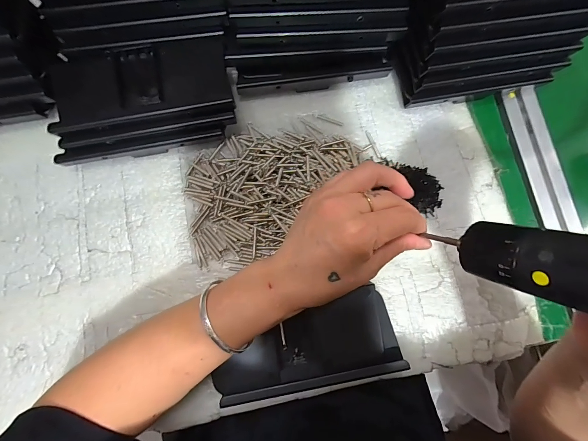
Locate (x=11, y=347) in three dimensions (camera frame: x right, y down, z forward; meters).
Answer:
(-0.269, 0.121, 0.277)

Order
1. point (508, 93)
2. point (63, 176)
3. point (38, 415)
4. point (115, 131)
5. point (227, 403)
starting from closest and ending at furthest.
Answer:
point (38, 415), point (227, 403), point (115, 131), point (63, 176), point (508, 93)

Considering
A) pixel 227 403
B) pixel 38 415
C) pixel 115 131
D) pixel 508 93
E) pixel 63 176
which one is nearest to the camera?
pixel 38 415

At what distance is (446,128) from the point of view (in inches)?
12.93

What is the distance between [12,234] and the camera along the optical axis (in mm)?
299

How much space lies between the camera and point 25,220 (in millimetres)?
299

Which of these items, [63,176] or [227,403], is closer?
[227,403]

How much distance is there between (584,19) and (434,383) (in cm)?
77.6

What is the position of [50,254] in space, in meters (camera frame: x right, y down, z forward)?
(-0.246, 0.035, 0.294)

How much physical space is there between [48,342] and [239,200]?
226 mm

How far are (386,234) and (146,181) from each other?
260 millimetres

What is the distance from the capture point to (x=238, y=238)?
0.29 meters

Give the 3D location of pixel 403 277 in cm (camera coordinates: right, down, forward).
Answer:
(11.2, 5.8, 29.8)

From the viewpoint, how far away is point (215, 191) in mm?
299

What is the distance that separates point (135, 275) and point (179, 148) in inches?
5.55

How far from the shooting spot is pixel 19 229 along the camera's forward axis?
0.30 metres

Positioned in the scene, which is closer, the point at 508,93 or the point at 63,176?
the point at 63,176

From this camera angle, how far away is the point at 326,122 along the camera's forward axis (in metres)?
0.33

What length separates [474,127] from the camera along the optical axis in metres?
0.33

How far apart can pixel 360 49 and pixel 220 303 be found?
0.940ft

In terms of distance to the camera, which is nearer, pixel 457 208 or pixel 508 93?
pixel 457 208

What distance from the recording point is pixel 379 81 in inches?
13.37

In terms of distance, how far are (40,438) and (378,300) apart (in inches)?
10.30
